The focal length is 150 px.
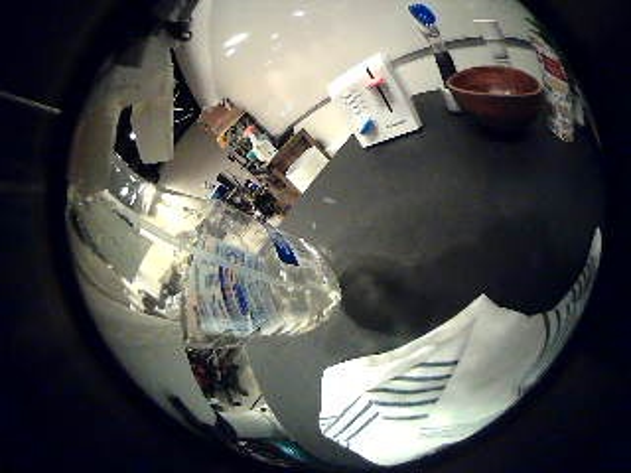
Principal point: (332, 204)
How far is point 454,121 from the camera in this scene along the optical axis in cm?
23.4

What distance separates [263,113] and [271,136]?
0.389 meters

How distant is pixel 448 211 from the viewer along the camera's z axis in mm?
157

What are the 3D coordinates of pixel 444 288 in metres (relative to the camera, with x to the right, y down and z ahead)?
(0.110, 0.089, 0.112)

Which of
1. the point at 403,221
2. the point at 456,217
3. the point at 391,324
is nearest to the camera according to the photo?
the point at 391,324

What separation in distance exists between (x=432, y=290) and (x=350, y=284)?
0.104 m

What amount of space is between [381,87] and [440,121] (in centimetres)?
15.3

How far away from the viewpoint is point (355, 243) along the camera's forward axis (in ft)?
0.721

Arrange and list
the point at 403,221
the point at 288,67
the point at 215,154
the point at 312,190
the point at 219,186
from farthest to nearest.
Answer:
the point at 215,154 → the point at 219,186 → the point at 288,67 → the point at 312,190 → the point at 403,221

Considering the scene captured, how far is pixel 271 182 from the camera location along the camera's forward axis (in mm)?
1086

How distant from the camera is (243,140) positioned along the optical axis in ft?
3.301

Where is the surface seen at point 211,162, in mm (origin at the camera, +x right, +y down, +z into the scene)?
(-4227, -1277, 4041)

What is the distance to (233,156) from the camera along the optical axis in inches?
122.97

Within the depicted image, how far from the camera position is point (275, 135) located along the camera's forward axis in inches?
65.44

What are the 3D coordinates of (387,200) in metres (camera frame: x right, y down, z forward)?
(0.085, 0.000, 0.234)

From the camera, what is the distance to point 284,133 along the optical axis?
1.197 meters

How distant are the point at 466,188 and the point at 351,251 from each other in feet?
0.611

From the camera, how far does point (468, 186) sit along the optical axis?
155mm

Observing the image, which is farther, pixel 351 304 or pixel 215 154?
pixel 215 154

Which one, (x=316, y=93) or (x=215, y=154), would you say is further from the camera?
(x=215, y=154)

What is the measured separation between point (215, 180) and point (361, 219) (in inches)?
225.57

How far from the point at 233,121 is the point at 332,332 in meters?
2.159

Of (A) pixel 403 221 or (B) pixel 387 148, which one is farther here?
(B) pixel 387 148
